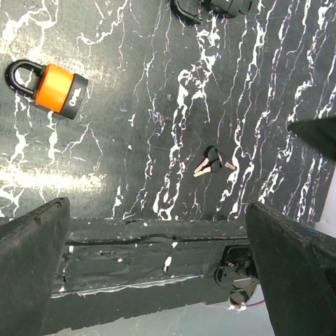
How far is the orange padlock located at [53, 82] laterally from where the fingertips are?
Answer: Left 10.4 centimeters.
Project the fingertip-to-orange padlock located at [53, 82] vector onto the approach axis: how long is it?
Answer: Around 17.5 centimeters.
